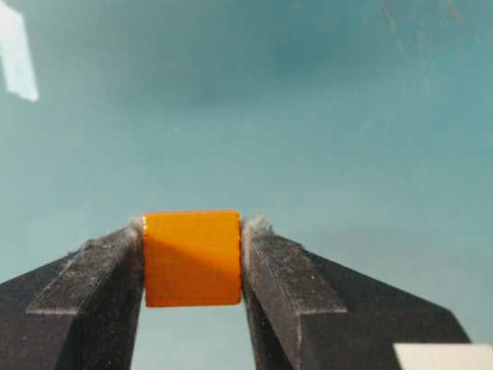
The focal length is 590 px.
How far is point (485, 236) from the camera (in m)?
0.24
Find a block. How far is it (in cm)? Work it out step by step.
Position in the image: (191, 257)
Edges: (191, 212), (194, 306)
Apparent size = √((194 - 191)² + (306 - 212)²) = 94 px
True size ≈ 2.4 cm
Depth = focal length · true size / apparent size = 590 · 2.4 / 94 = 15.1 cm
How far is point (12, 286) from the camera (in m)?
0.11
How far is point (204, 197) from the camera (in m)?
0.25
